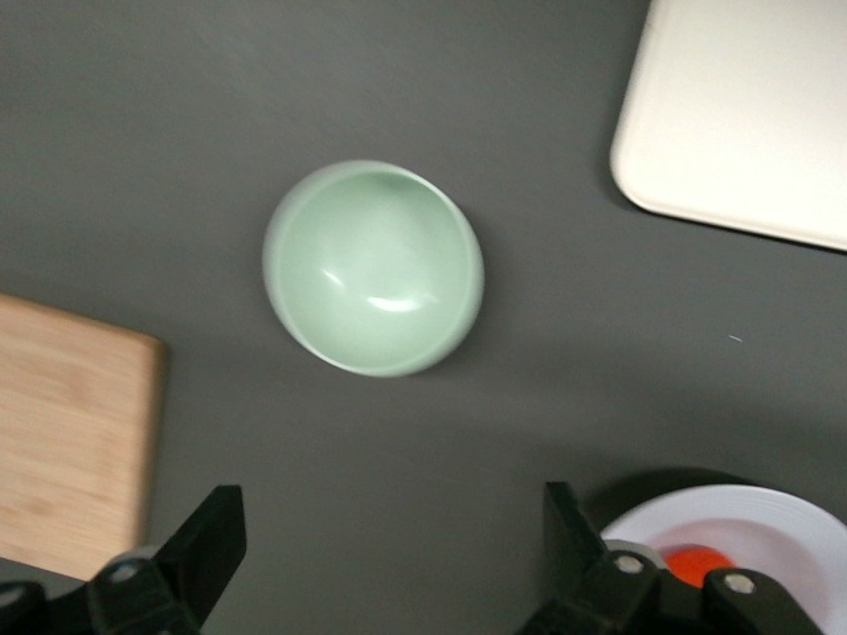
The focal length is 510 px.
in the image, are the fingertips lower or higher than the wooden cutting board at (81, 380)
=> The fingertips are lower in the image.
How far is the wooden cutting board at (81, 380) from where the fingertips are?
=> It measures 36.2cm.
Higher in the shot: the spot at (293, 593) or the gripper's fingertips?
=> The gripper's fingertips are higher in the shot.
